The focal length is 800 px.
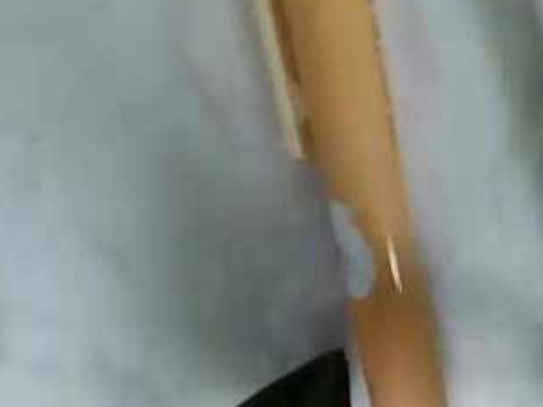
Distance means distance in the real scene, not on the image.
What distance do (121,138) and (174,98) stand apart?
0.01 m

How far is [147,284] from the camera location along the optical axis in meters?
0.13

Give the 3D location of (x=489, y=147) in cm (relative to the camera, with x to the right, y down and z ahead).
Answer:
(3.5, -0.9, 12.7)

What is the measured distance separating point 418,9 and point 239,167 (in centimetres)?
3.7

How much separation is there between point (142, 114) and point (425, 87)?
0.04 metres

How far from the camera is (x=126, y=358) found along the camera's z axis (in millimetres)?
135

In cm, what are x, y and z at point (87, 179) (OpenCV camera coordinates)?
(-2.8, -0.3, 12.8)

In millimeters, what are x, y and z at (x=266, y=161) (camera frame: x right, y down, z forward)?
(-1, -7, 128)

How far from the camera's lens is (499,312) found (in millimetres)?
134

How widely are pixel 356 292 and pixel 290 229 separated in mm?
15

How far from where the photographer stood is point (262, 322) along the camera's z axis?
135 mm

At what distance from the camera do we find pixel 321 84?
11.7 centimetres

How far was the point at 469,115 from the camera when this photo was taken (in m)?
0.12

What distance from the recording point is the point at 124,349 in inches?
5.31

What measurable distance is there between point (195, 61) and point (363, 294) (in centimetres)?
4.4

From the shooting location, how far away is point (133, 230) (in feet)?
0.43

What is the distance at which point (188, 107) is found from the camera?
0.412 ft

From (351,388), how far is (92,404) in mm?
43
